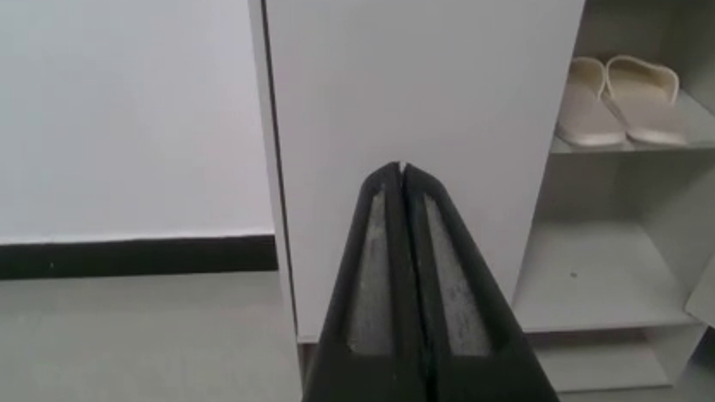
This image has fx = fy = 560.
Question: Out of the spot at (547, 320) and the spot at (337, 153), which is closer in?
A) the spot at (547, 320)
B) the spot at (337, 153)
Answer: B

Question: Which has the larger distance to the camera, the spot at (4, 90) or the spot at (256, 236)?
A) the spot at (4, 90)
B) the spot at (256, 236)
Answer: B

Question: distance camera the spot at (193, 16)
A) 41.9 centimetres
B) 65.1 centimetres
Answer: B

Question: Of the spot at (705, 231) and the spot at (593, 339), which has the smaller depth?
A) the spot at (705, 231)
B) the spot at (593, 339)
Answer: A

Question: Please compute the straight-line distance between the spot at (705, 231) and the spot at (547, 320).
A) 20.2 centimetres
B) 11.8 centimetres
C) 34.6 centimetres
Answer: A

